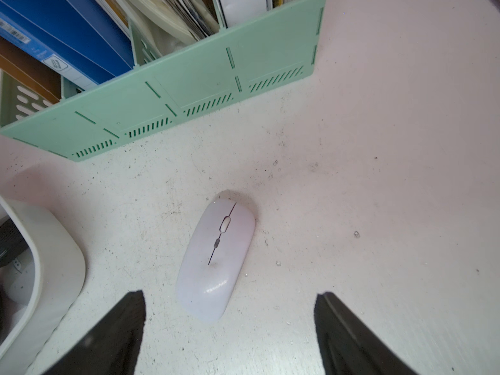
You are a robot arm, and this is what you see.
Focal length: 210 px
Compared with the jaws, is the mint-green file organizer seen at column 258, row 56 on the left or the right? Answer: That's right.
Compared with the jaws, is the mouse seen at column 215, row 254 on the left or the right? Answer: That's left.
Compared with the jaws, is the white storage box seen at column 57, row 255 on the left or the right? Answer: That's left.
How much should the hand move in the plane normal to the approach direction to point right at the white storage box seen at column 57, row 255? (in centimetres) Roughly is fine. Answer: To line the gripper up with the white storage box seen at column 57, row 255 in its own frame, it should move 19 cm to the left and 8 cm down.
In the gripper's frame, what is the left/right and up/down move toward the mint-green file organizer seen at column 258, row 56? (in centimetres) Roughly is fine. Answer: Shift 2 cm to the right and 10 cm up.
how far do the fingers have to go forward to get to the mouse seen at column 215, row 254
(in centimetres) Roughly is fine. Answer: 9 cm along the approach axis.
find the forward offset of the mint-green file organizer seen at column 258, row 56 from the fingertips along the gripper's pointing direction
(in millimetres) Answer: About 171 mm.
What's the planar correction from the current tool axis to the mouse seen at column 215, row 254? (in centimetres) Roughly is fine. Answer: The in-plane displacement from the gripper axis to the mouse seen at column 215, row 254 amounts to 2 cm to the left and 6 cm down.
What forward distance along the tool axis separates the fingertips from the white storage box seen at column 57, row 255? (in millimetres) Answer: Roughly 105 mm.
